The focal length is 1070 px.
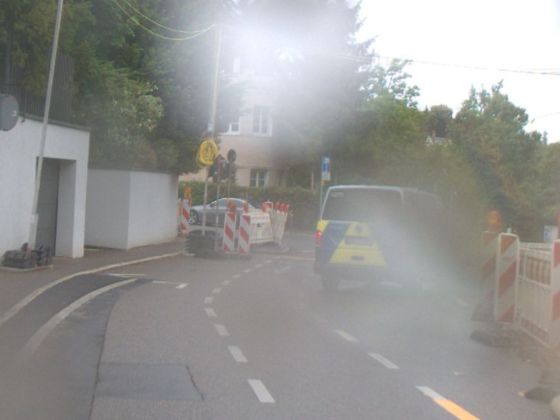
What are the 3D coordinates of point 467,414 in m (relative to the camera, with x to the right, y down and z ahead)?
(1.42, 1.49, 8.35)

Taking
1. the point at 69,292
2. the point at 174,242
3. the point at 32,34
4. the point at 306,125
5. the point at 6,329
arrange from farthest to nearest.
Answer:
the point at 306,125 → the point at 174,242 → the point at 32,34 → the point at 69,292 → the point at 6,329

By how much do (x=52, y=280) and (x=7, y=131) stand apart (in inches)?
109

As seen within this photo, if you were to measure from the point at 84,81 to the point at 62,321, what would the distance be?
16.1m

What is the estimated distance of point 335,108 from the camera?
5381cm

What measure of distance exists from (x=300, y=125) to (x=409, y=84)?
78.8 ft

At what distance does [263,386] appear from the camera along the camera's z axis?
9.04m

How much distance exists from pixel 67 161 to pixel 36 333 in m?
12.8

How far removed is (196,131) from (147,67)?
401 cm

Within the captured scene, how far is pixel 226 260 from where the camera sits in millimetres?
26926

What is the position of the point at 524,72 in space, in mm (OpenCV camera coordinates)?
(6102, -3294, 27367)

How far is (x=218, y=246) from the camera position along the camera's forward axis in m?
28.2

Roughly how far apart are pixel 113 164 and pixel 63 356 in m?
18.4

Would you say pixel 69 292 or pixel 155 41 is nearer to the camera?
pixel 69 292

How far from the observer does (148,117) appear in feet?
94.4

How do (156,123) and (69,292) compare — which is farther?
(156,123)

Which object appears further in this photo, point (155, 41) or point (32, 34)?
point (155, 41)

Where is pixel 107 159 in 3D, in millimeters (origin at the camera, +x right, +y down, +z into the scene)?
(-4613, -1282, 28208)

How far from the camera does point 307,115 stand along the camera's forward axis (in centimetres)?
5469

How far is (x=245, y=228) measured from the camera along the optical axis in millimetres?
28692

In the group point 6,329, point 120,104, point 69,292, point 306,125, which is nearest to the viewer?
point 6,329

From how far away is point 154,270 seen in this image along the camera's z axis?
22107 mm

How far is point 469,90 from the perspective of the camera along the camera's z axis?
3026 inches
